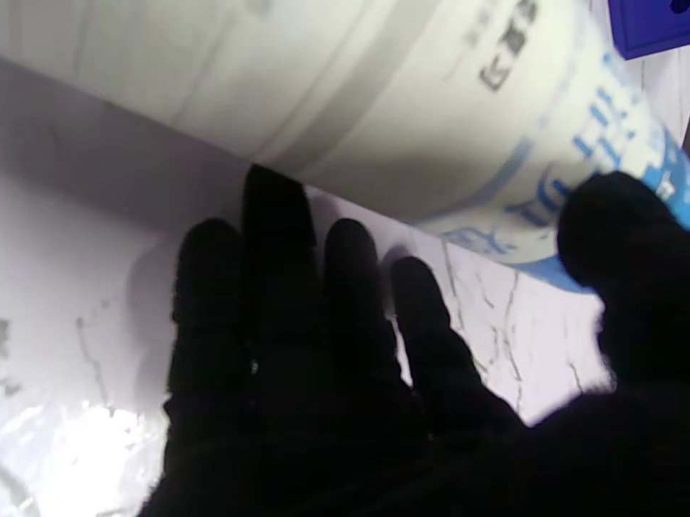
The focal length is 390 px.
<question>distance from the spot at [163, 104] to the raised workbook seen at [346, 94]?</question>
<answer>0.034 m</answer>
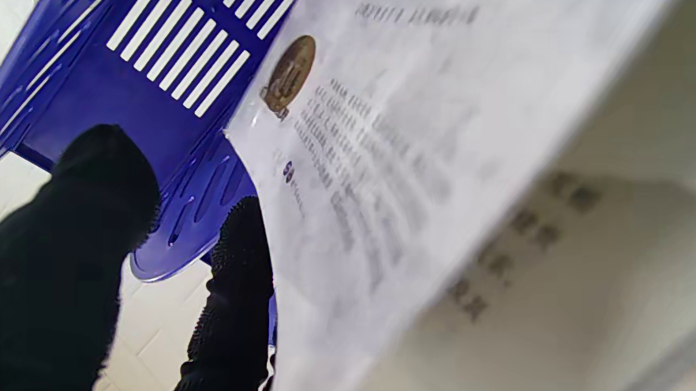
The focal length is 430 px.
<question>distance from the spot at [167, 107] to the spot at [157, 349]?</question>
<answer>0.473 m</answer>
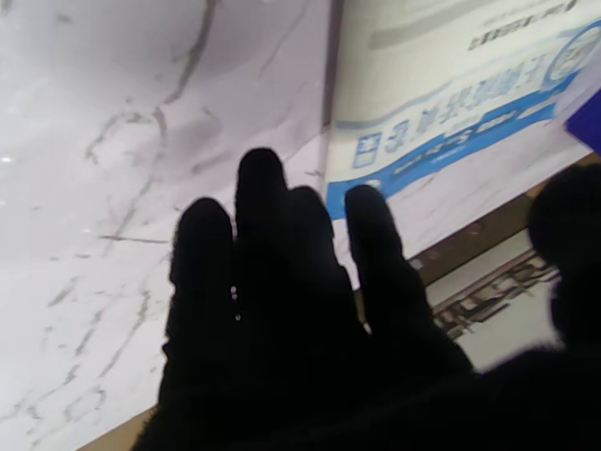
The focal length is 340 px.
<question>distance from the spot at [165, 44] to the spot at [84, 52]?</question>
<answer>0.020 m</answer>
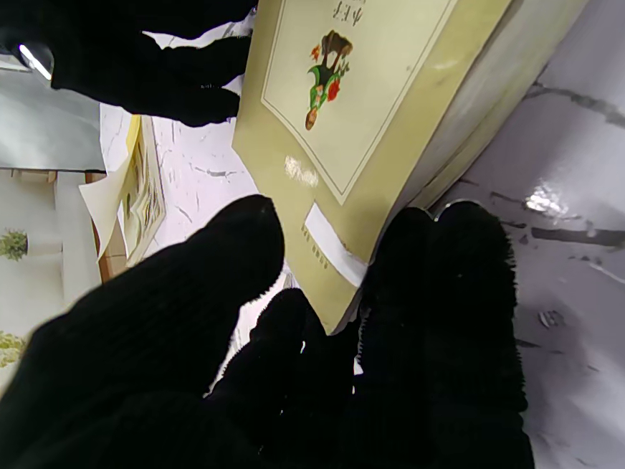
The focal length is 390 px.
<question>distance from the spot at [191, 101] to the cover seen at [325, 74]?</question>
<answer>0.088 m</answer>
